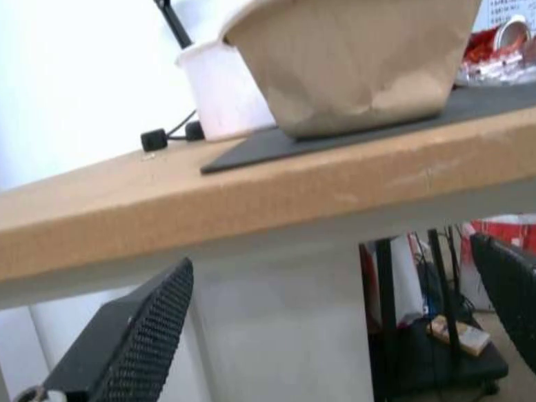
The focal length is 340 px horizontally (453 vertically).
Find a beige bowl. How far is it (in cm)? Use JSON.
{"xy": [346, 54], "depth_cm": 18.7}
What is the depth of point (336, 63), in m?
0.191
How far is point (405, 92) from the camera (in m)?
0.193
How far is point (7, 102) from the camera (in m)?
0.798
